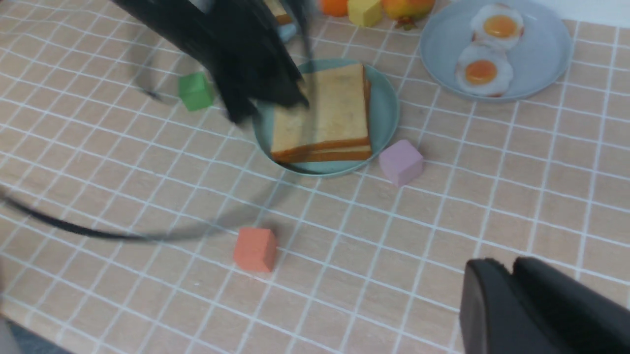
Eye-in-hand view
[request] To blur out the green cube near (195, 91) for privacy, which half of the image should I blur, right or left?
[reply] Left.
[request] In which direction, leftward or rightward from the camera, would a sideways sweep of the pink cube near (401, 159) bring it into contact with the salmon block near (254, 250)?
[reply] Leftward.
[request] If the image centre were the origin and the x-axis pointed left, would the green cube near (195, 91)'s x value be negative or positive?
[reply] Positive.
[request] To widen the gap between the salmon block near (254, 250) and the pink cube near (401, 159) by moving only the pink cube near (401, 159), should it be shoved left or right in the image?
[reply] Right.
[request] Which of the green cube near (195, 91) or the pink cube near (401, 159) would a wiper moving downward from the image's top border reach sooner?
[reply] The green cube.
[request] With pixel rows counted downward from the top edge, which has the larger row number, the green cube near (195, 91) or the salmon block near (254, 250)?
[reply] The salmon block.
